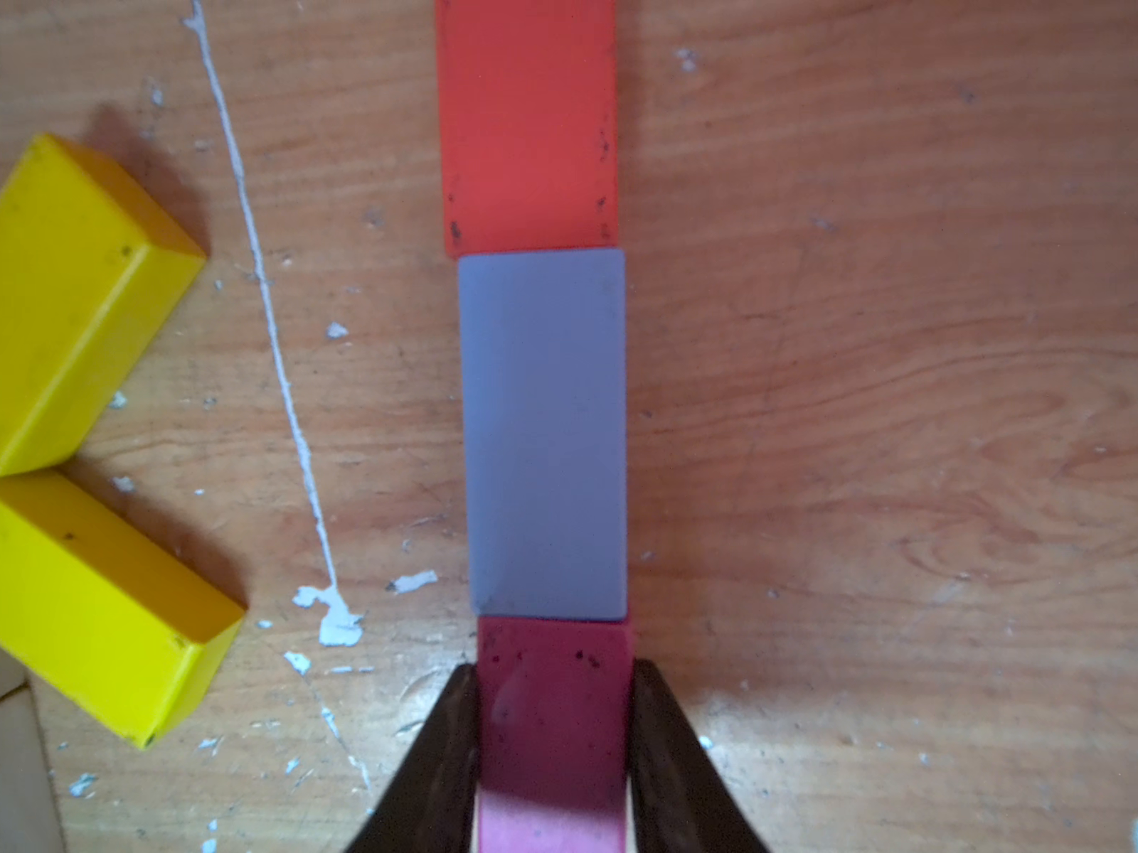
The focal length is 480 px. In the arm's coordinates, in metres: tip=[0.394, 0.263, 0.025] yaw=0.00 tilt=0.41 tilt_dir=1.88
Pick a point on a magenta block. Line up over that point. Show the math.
Magenta block: at (552, 739)
Spot straight below the gripper: (559, 688)
Offset right in the picture ≈ 0.000 m
Offset up in the picture ≈ -0.001 m
Picture right, in the arm's axes = (cos(yaw), sin(yaw)) = (cos(0.00), sin(0.00)) = (1.000, 0.000)
Picture up, in the arm's axes = (-sin(yaw), cos(yaw)) = (0.000, 1.000)
Move = offset right × picture right + offset up × picture up = 0.000 × (1.000, 0.000) + (-0.001) × (0.000, 1.000) = (0.000, -0.001) m
Goal = tip + move = (0.394, 0.263) + (0.000, -0.001) = (0.394, 0.262) m
Distance to move = √(0.000² + (-0.001)²) = 0.001 m
Already lined up (within 0.02 m)? 0.001 < 0.02, so yes
